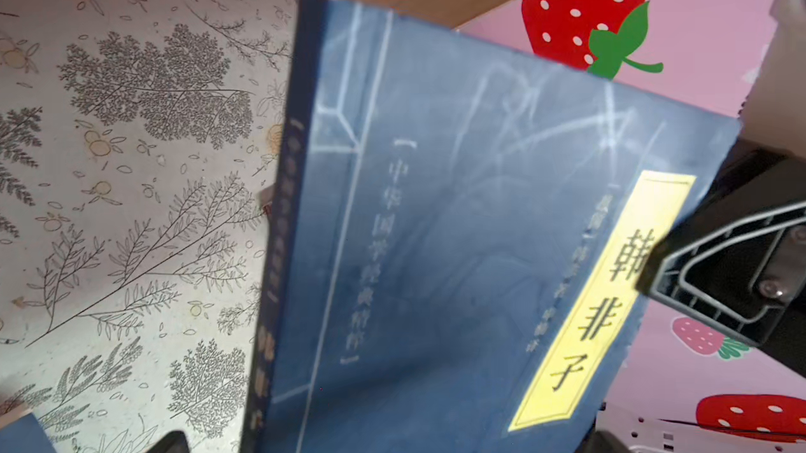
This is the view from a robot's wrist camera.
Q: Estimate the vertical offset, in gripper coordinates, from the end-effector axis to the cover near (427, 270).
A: Up 1.3 in.
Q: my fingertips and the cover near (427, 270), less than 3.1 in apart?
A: Yes.
